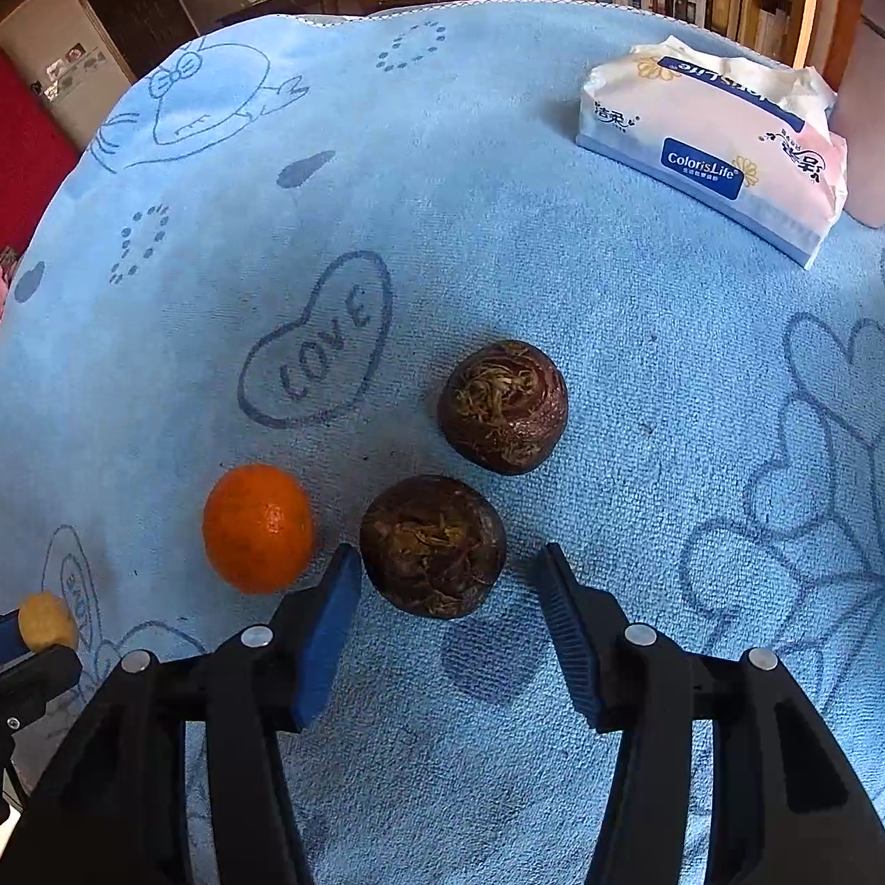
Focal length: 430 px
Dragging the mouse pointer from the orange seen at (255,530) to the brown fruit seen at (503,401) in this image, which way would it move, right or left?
Right.
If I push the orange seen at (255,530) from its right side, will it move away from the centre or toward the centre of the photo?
Away from the centre.
